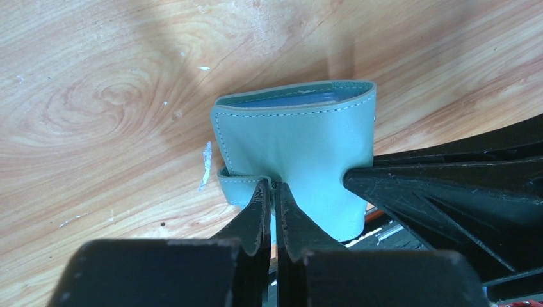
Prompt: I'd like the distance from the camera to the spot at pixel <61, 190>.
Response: About 0.137 m from the camera.

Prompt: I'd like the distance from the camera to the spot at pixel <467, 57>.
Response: About 0.171 m from the camera.

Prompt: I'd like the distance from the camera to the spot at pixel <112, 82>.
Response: About 0.118 m from the camera.

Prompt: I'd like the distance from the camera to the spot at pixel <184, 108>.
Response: About 0.134 m from the camera.

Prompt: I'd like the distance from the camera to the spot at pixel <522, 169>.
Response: About 0.100 m from the camera.

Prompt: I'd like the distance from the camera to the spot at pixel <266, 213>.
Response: About 0.100 m from the camera.

